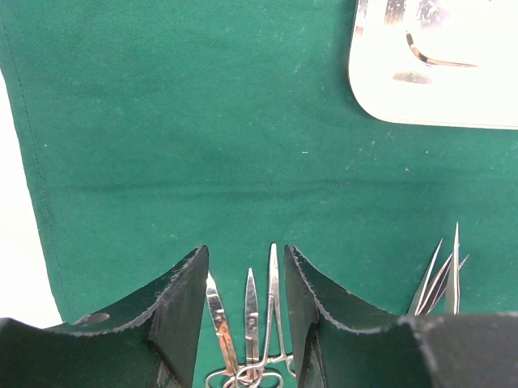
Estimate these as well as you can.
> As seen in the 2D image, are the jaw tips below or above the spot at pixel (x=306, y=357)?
Above.
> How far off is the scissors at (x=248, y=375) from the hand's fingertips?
18.0 cm.
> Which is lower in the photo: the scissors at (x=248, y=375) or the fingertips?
The scissors at (x=248, y=375).
